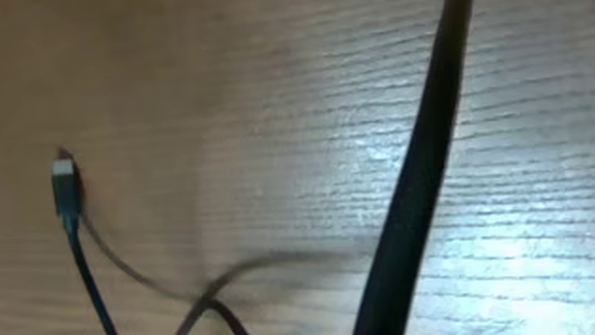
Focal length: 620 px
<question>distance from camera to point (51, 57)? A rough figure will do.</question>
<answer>Roughly 0.25 meters.</answer>
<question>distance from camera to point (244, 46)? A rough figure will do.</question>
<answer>Roughly 0.22 meters.</answer>
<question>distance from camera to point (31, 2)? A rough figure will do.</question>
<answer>Roughly 0.24 meters.</answer>
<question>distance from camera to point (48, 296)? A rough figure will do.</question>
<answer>Roughly 0.31 meters.</answer>
